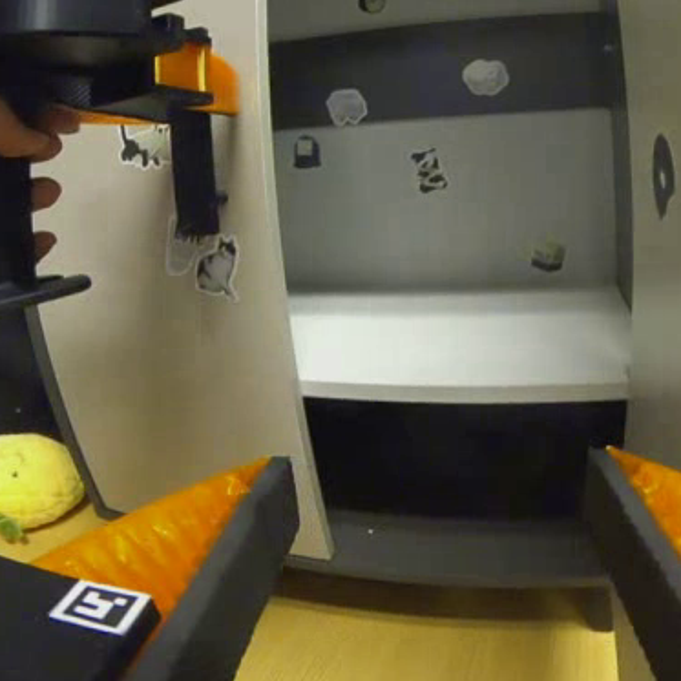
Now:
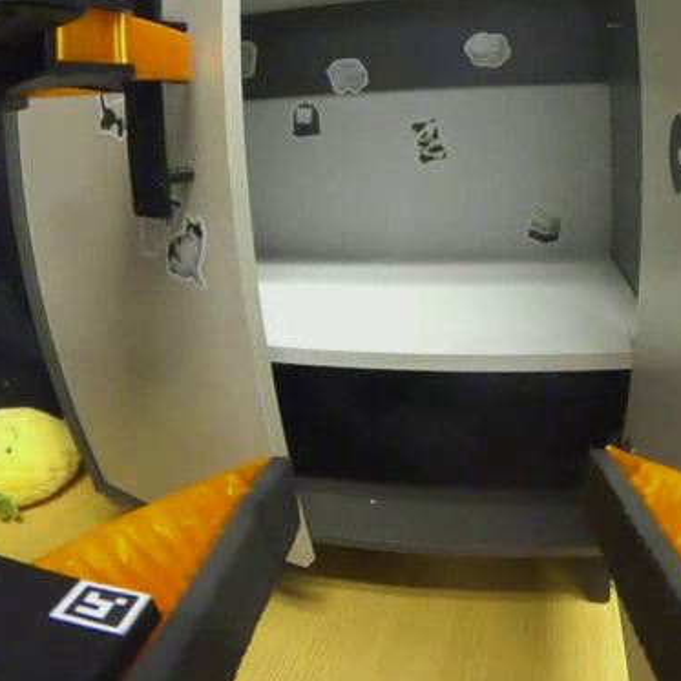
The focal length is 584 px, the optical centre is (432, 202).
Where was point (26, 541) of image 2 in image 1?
[28, 553]
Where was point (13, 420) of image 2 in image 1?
[20, 446]
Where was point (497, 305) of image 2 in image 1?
[499, 336]
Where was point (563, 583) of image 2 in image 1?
[564, 612]
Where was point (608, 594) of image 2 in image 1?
[610, 617]
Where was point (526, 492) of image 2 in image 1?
[528, 522]
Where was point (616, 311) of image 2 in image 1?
[613, 340]
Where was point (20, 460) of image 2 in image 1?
[26, 485]
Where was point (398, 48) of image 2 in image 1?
[397, 78]
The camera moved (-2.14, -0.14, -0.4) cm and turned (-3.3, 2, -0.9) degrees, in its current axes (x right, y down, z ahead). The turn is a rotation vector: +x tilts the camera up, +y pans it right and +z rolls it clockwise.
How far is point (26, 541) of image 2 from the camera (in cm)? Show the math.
Same point in image 1: (28, 553)
Lens distortion: too large to triangulate
Estimated depth ~ 42.6 cm
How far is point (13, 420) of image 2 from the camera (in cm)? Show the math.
Same point in image 1: (20, 446)
Lens distortion: too large to triangulate
Estimated depth ~ 57.2 cm
